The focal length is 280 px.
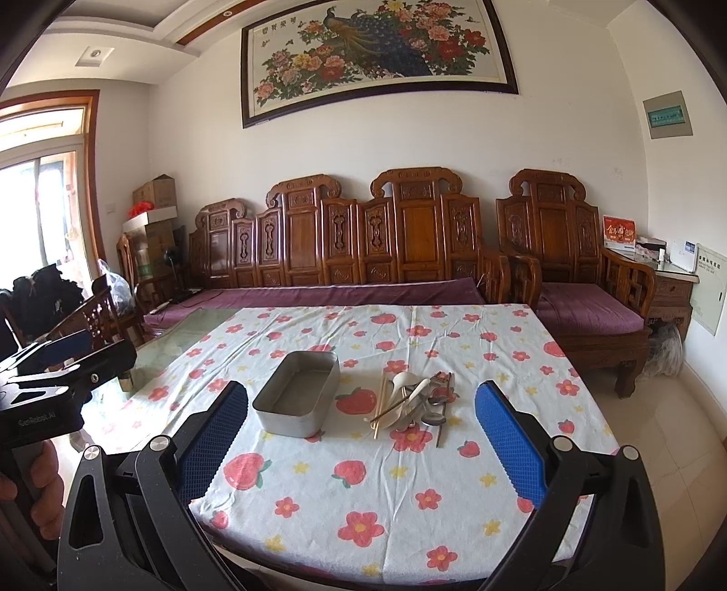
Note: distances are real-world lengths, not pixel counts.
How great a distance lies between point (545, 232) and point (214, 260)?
2214 millimetres

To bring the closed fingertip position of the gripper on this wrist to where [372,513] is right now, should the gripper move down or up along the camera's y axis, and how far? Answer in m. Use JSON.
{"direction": "down", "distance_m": 0.235}

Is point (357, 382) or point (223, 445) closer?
point (223, 445)

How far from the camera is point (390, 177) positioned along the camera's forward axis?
4.778ft

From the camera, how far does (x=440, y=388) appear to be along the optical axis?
0.527m

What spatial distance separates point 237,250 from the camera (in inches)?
70.91

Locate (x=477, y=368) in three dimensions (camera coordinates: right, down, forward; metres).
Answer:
(0.254, 0.136, 0.568)

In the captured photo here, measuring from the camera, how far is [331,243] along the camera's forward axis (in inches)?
63.87

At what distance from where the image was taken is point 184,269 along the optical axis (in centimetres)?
188.1

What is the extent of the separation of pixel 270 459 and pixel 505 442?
16.53 inches

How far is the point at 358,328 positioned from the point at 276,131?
151.9 cm

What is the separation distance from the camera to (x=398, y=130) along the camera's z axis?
1384 mm

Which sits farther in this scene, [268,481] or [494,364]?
[494,364]

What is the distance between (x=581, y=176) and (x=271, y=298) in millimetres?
2018

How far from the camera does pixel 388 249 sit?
1.543m

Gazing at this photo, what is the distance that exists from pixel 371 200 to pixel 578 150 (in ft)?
4.487

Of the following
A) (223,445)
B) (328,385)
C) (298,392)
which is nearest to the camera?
(223,445)

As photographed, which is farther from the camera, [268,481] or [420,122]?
[420,122]

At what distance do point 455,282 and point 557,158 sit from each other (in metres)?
1.027

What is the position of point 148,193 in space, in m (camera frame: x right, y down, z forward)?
(-1.738, -0.925, 1.651)

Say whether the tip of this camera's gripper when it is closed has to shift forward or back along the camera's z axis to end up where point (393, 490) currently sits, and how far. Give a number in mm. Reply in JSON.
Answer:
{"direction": "forward", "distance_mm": 200}

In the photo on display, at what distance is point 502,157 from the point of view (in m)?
1.290

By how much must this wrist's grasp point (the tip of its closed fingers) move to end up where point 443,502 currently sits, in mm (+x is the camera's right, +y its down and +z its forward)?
(109, 225, 168)

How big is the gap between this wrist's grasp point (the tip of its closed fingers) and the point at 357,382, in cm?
46.9

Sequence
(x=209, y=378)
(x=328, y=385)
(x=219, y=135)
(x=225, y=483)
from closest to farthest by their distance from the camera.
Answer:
(x=225, y=483) < (x=328, y=385) < (x=209, y=378) < (x=219, y=135)

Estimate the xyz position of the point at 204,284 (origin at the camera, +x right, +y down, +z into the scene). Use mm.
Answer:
(-1216, -174, 1913)

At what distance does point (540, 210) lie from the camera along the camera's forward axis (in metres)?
1.279
